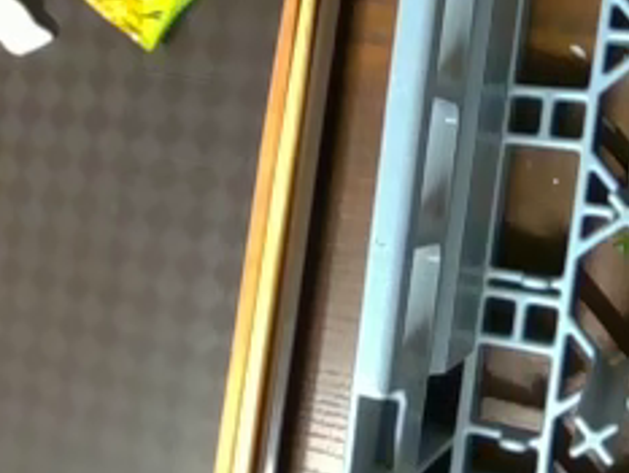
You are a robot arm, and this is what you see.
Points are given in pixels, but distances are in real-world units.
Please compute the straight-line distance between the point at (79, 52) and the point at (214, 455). That's roughly 0.17 m.
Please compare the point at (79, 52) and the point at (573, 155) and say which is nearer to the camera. The point at (573, 155) is nearer the lens.
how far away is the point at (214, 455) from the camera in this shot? Looks like 0.35 m.
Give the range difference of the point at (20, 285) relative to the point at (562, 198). It's 0.09 m farther away.
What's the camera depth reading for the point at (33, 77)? Roughly 0.37 m from the viewpoint.
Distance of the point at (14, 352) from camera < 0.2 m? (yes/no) No
